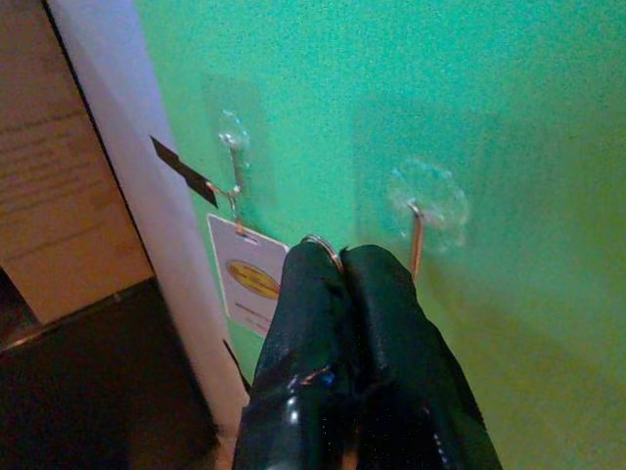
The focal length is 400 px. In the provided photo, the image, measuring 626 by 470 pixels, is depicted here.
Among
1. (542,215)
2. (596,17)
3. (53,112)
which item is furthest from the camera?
(53,112)

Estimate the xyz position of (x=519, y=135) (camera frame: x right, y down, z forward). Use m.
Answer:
(0.043, -0.020, 0.081)

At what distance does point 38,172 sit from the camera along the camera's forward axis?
474mm

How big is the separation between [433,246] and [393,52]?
0.169 ft

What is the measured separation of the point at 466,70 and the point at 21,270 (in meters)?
0.587

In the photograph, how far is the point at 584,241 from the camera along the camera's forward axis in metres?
0.081

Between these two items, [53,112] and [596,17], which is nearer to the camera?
[596,17]

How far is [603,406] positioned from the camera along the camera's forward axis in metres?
0.093

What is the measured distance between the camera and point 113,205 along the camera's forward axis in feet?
1.750

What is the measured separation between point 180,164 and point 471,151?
21.7cm

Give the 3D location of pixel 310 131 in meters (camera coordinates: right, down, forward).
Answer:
(-0.001, -0.033, 0.133)

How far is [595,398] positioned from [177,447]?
3.140ft

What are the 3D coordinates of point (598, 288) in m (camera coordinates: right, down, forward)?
(0.060, 0.012, 0.083)

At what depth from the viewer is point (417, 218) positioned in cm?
11.1

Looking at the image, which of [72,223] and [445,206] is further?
[72,223]

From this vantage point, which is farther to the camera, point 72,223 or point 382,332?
point 72,223

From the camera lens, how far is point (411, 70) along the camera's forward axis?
3.71 inches

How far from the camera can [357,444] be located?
0.203 ft

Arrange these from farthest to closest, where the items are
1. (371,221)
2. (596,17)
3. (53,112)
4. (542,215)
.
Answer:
(53,112), (371,221), (542,215), (596,17)

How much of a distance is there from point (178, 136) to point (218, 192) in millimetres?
53

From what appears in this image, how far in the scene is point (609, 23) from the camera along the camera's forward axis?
6.4 centimetres

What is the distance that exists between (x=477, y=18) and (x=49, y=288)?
1.981 ft

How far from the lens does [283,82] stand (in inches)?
5.26
